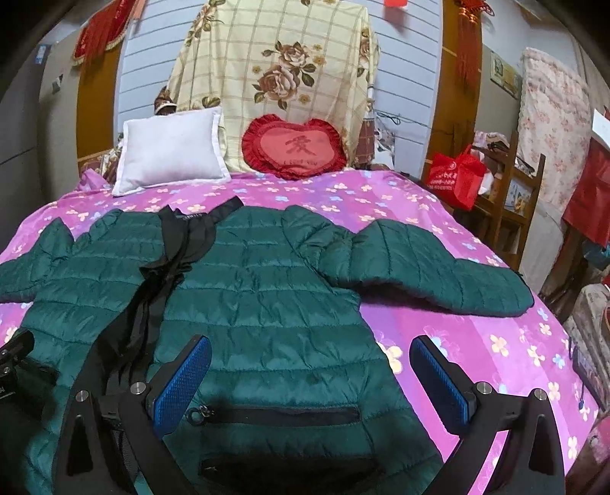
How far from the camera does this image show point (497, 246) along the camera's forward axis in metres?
0.952

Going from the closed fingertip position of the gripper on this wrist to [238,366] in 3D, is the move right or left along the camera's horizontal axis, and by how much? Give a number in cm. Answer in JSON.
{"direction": "left", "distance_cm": 5.3}

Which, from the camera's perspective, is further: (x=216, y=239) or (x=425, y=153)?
(x=425, y=153)

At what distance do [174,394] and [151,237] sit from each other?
1.070 feet

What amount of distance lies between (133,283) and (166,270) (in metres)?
0.046

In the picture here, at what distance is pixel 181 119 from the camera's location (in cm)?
66.8

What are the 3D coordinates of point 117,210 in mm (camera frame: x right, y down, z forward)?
(-377, -120, 346)

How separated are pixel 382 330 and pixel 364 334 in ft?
0.166

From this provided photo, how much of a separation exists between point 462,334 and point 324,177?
777 millimetres

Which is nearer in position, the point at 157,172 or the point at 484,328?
the point at 484,328

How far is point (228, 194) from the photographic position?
0.582m

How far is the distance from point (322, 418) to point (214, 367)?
0.088 metres

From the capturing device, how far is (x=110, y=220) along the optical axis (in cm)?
32.1

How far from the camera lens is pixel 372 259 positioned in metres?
0.262

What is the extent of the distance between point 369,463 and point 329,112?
1.195 meters

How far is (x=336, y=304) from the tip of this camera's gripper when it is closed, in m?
0.116

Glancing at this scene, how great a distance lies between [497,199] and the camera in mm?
842

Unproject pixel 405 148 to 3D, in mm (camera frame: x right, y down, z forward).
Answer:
(552, -687, 1111)

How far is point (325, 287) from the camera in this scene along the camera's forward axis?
10.41 inches

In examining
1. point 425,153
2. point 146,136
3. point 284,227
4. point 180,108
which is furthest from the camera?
point 425,153

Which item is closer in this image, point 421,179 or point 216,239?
point 216,239

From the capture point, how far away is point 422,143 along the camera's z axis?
3.602 feet

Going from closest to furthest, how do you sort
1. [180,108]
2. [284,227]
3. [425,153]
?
[284,227], [180,108], [425,153]

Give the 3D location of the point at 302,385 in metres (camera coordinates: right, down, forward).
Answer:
(-0.003, 0.085, 0.159)

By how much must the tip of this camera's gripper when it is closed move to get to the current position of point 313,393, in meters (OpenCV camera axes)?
(0.003, 0.053, 0.026)

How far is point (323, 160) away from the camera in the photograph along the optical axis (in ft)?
3.055

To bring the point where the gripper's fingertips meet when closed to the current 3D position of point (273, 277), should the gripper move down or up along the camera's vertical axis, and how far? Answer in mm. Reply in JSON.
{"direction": "up", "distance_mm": 29}
